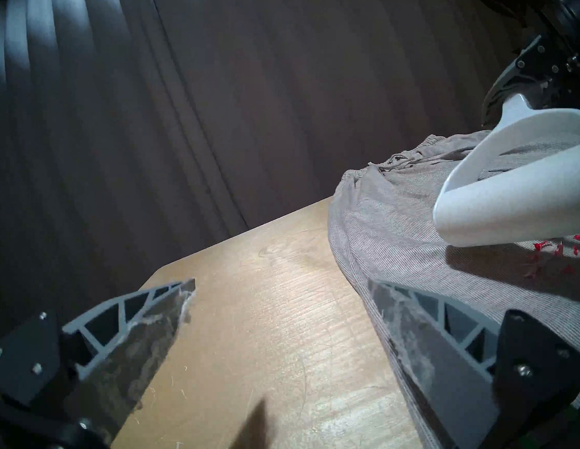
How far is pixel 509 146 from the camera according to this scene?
13.4 cm

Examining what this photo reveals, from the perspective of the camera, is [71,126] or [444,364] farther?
[71,126]

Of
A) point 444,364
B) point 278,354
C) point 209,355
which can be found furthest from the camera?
point 209,355

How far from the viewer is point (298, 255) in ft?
1.073

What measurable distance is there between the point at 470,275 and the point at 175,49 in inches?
52.63

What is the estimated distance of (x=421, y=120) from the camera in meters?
1.146

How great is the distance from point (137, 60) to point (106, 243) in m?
0.876

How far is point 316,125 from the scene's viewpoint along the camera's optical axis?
3.723ft

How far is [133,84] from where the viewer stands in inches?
39.22

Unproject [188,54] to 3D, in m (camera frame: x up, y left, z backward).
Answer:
(0.760, 0.456, -1.010)

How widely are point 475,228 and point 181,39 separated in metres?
1.338

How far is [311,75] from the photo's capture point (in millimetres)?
1080

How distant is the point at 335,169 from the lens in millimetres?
1191

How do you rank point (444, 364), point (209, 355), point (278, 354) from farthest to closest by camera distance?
point (209, 355) > point (278, 354) > point (444, 364)

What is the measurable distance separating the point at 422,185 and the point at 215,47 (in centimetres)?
111.7

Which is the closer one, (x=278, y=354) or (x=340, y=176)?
(x=278, y=354)

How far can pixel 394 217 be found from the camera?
0.946ft

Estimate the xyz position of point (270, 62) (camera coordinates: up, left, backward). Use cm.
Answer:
(73.0, 8.5, -105.3)

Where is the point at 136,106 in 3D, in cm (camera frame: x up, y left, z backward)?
(52.9, 68.9, -101.9)

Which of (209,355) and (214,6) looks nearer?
(209,355)

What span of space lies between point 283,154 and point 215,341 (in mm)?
1027

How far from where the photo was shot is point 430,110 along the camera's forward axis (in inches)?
44.64

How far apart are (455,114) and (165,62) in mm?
1406
